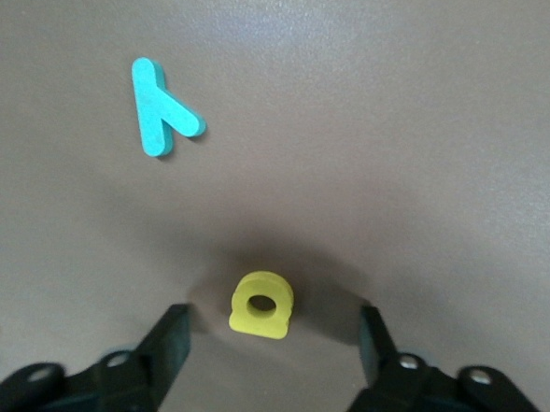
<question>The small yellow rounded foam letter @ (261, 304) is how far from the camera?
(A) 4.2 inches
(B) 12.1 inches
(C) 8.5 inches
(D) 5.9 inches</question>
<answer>(D)</answer>
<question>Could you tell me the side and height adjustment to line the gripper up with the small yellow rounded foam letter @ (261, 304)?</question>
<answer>left by 0.2 inches, up by 0.5 inches</answer>
